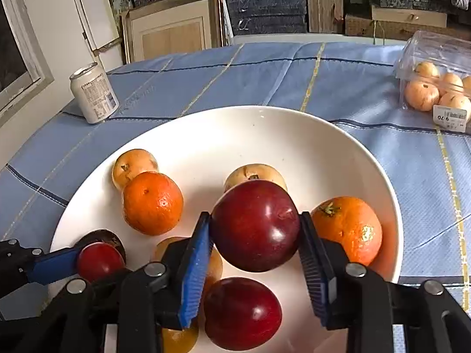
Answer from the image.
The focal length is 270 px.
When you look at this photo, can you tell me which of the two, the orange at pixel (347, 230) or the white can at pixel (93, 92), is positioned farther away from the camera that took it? white can
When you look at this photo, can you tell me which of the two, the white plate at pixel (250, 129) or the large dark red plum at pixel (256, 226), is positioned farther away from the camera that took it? white plate
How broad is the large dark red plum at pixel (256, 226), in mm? 38
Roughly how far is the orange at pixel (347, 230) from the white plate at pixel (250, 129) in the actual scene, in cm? 15.0
